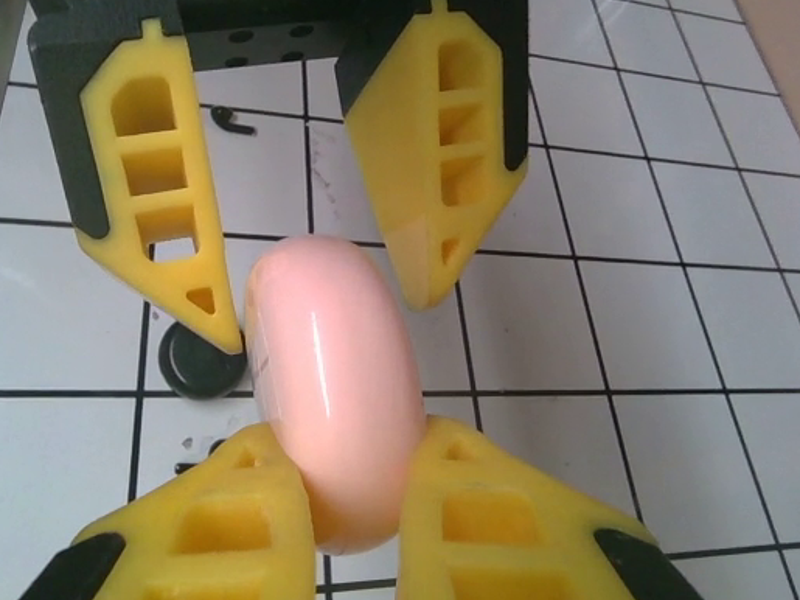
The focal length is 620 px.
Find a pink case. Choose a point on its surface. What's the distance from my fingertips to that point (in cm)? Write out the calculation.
Where the fingertips would meet: pixel (351, 464), depth: about 9.3 cm
Pink case: pixel (331, 372), depth: about 7.8 cm
Forward = object depth - fingertip depth = 7.8 - 9.3 = -1.5 cm
Right of the fingertips: about -0.3 cm
Down from the fingertips: about -1.7 cm
Straight-line distance = sqrt(forward^2 + right^2 + down^2) = sqrt((-1.5)^2 + (-0.3)^2 + (-1.7)^2) = 2.3 cm
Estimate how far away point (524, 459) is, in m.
0.373
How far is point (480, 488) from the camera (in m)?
0.070
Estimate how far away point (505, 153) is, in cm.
13.1
